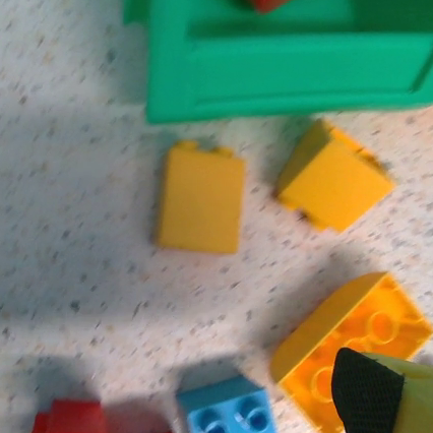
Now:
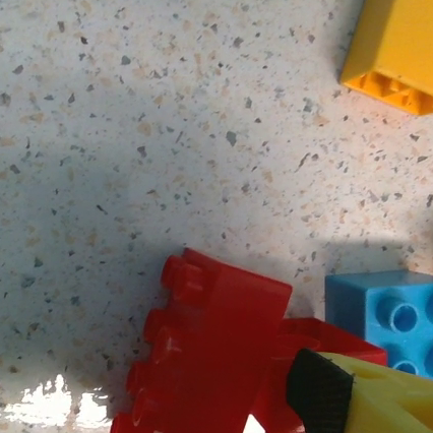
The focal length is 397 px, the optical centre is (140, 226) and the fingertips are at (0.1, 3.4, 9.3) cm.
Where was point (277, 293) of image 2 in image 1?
out of view
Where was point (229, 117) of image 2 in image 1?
[69, 291]
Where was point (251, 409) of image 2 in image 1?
out of view
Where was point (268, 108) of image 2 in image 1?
[100, 277]
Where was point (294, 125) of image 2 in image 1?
[123, 285]
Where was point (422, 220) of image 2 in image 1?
[246, 331]
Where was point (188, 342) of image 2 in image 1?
out of view
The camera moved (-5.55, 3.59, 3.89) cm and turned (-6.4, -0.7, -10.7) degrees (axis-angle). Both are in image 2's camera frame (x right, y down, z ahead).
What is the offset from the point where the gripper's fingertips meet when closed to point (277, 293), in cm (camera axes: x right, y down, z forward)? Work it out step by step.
Same point in image 1: out of view, so can't triangulate
Estimated depth ≈ 9.1 cm
Right of the camera = (x − centre x) × depth ÷ focal length = (277 − 140) × 9.1 ÷ 397 = 3.1 cm
Down from the camera = (y − centre y) × depth ÷ focal length = (293 − 226) × 9.1 ÷ 397 = 1.5 cm
From the fingertips = (right, down, depth) − fingertips = (3.1, 1.5, 9.1) − (0.1, 3.4, 9.3) = (3.0, -1.9, -0.2) cm
Between the fingers? maybe
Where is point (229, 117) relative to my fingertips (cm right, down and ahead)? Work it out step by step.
Same point in image 1: (69, 291)
Lens distortion: small
Corrected for the turn = (69, 291) rotated by (6.4, 0.7, 10.7) degrees = (68, 233)
Parallax in x = 68 − 229 = -161 px
Pixels from centre = 68 − 140 = -72 px
Depth = (focal length × move right − pixels from centre × move ahead) ÷ parallax = (397 × (-5.55) − (-72) × 3.89) ÷ (-161) = (-2203.35 − (-280.08)) ÷ (-161) = -1923.27 ÷ (-161) = 11.9 cm
Right of the camera = (x − centre x) × depth ÷ focal length = (229 − 140) × 11.9 ÷ 397 = 2.7 cm
Down from the camera = (y − centre y) × depth ÷ focal length = (117 − 226) × 11.9 ÷ 397 = -3.3 cm
From the fingertips = (right, down, depth) − fingertips = (2.7, -3.3, 11.9) − (0.1, 3.4, 9.3) = (2.6, -6.7, 2.6) cm
Between the fingers? no
